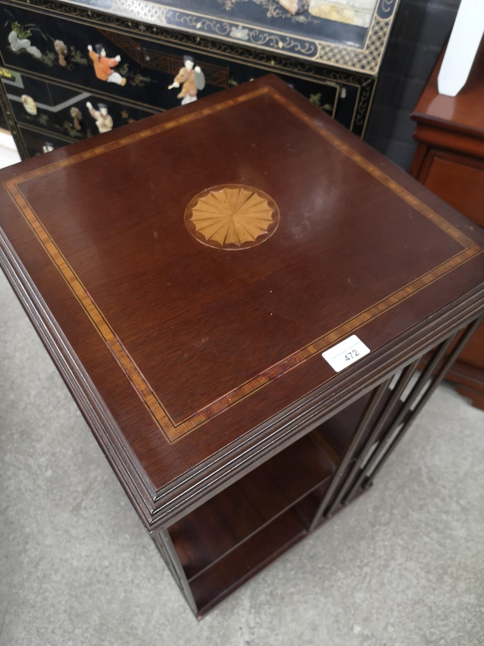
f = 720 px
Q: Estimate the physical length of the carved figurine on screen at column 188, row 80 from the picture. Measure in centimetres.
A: Around 9.2 centimetres long.
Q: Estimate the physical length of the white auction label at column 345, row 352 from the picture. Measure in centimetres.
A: Around 4.7 centimetres long.
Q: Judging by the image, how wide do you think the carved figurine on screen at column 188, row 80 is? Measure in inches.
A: I'd estimate 2.3 inches.
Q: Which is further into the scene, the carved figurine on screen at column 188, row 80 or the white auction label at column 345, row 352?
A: The carved figurine on screen, it's more distant.
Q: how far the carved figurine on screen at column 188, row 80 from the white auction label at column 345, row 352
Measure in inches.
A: ~29.2 inches
